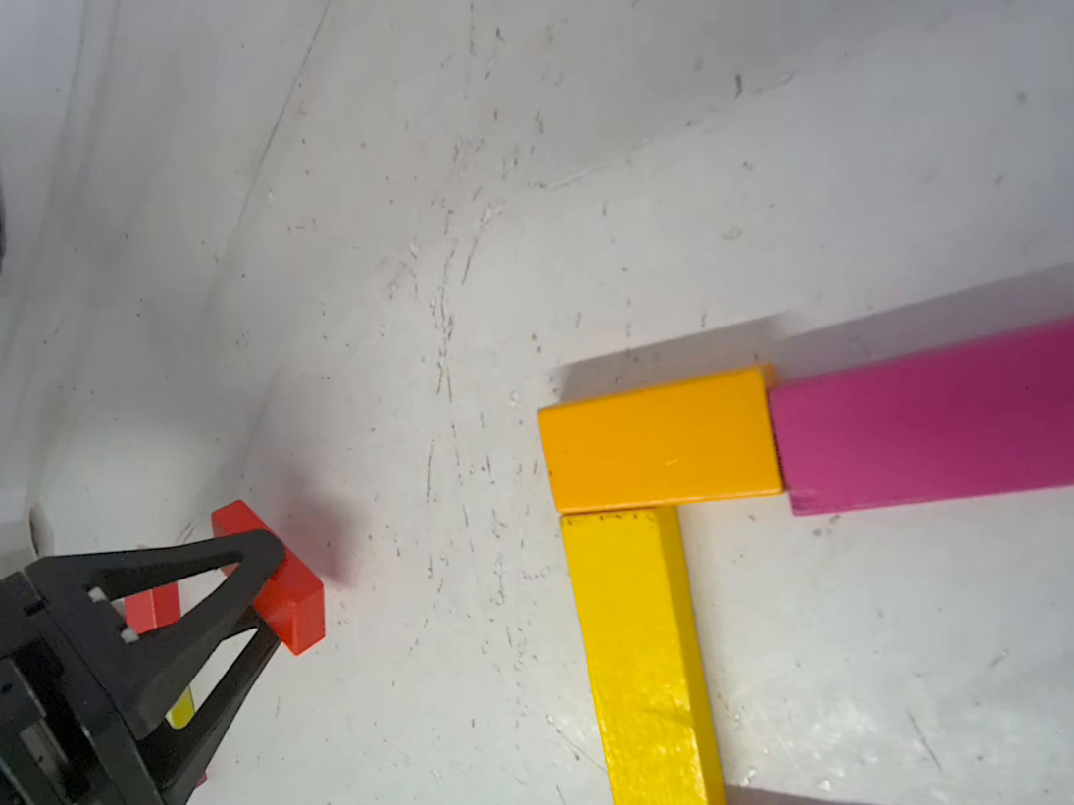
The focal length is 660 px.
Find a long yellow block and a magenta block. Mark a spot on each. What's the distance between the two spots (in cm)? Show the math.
Long yellow block: at (620, 546), depth ≈ 18.2 cm
Magenta block: at (1012, 411), depth ≈ 12.8 cm
Difference in the image plane ≈ 6.9 cm
Depth difference = 18.2 − 12.8 = 5.4 cm
Distance = √(difference in the image plane² + depth difference²) = √(6.9² + 5.4²) = 8.8 cm
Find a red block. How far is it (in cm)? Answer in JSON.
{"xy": [293, 591], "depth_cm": 25.2}
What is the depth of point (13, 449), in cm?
44.0
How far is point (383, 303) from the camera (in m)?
0.232
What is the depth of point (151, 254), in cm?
30.3
